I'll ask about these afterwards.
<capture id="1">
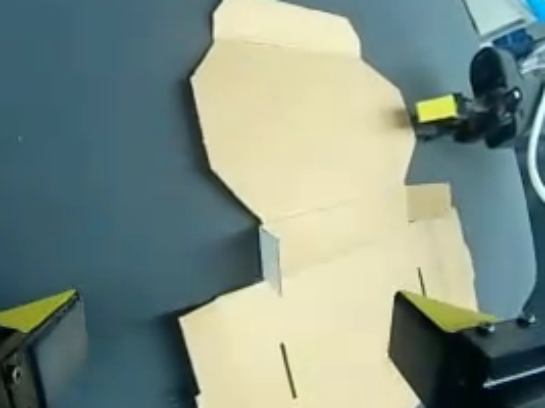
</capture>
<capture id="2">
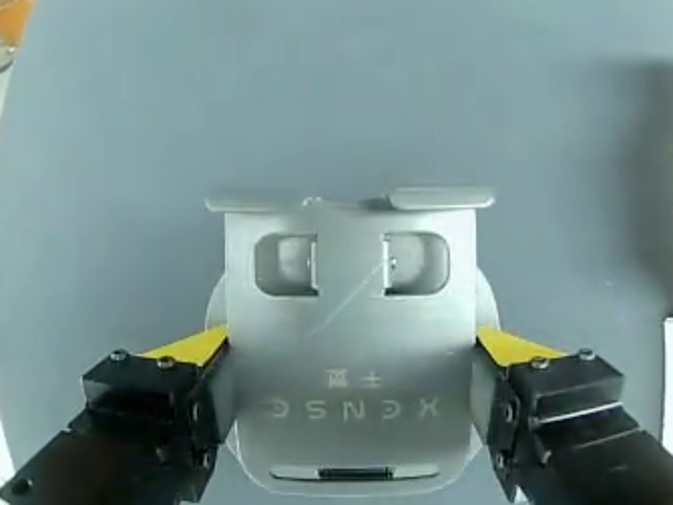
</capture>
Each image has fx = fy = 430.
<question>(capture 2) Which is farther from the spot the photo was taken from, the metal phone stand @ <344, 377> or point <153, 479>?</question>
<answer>the metal phone stand @ <344, 377></answer>
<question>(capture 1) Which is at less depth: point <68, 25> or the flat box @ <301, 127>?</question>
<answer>point <68, 25></answer>
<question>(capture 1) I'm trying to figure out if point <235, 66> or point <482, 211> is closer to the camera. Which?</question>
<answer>point <235, 66></answer>
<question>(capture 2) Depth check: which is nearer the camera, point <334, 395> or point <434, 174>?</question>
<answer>point <334, 395></answer>
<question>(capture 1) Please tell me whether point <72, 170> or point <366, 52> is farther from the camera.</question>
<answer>point <366, 52></answer>
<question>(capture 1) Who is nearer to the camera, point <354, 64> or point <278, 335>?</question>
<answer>point <278, 335></answer>
